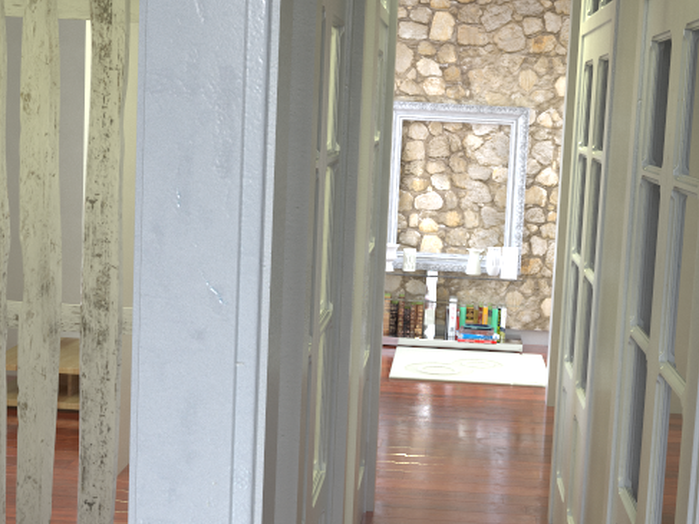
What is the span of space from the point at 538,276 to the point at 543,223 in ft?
1.34

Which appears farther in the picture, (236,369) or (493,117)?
(493,117)

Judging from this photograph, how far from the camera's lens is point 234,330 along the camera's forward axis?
1.23 m

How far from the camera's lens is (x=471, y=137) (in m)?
9.54

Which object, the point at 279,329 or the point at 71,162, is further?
the point at 71,162

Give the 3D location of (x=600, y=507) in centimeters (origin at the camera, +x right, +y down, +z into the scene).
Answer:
(77, 75, 385)

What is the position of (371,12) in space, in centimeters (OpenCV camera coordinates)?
(7, -78, 399)

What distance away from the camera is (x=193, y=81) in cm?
121

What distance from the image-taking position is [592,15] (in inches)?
198

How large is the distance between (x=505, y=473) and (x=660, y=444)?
3.29 metres

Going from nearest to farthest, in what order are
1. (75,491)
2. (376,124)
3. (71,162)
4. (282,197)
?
(282,197)
(376,124)
(75,491)
(71,162)

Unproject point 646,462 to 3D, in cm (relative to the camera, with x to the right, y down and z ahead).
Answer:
(72, 49, 305)

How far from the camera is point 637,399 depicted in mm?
3615

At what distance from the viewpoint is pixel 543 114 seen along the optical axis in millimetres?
9467

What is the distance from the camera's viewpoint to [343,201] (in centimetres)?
358

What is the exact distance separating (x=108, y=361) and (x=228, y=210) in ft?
10.2

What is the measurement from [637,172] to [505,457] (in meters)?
3.29

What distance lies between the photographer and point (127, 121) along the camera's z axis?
5782 mm

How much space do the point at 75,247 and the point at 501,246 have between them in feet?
11.0

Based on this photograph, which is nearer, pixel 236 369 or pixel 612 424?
pixel 236 369

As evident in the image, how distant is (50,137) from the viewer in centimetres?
415

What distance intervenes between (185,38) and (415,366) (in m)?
7.54

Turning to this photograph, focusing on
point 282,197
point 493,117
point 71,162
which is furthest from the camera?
point 493,117
